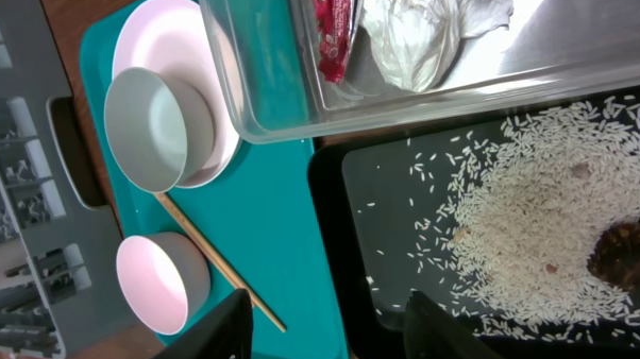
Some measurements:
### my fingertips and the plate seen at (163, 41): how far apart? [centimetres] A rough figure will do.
36

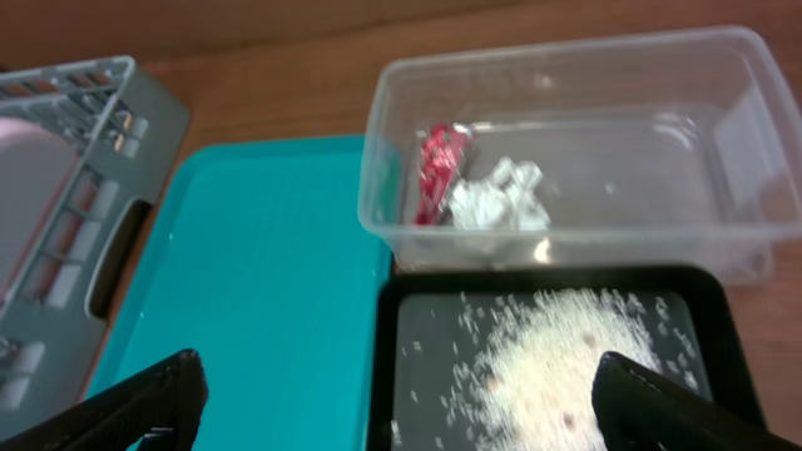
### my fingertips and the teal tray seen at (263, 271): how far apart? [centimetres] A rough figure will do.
38

